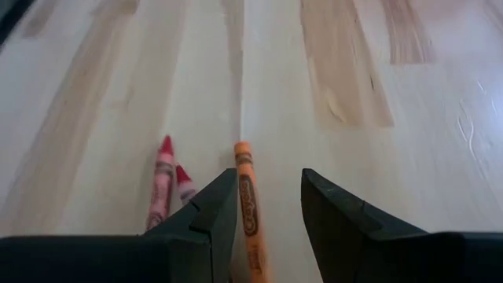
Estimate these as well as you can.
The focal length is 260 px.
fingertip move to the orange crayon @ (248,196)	0.4 inches left, 0.5 inches down, 0.4 inches forward
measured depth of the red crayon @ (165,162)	5.2 inches
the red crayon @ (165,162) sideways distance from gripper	2.1 inches left
